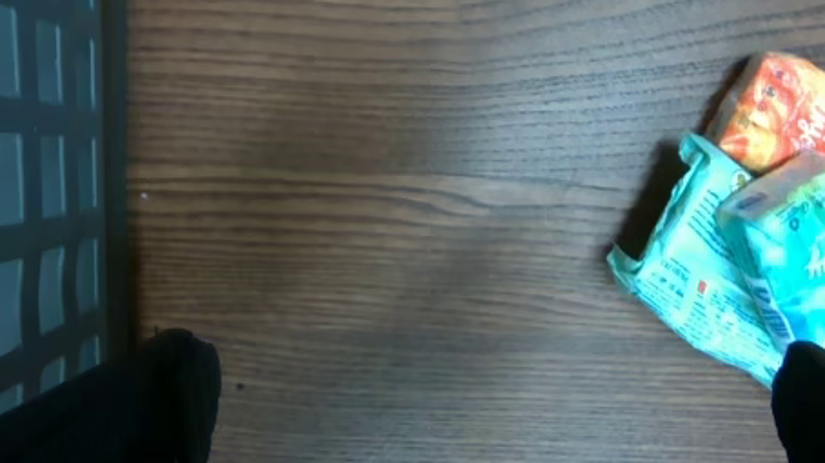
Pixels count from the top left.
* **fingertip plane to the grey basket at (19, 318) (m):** 0.059
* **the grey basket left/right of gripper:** left
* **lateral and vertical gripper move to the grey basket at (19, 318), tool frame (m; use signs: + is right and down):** [-0.135, 0.043]
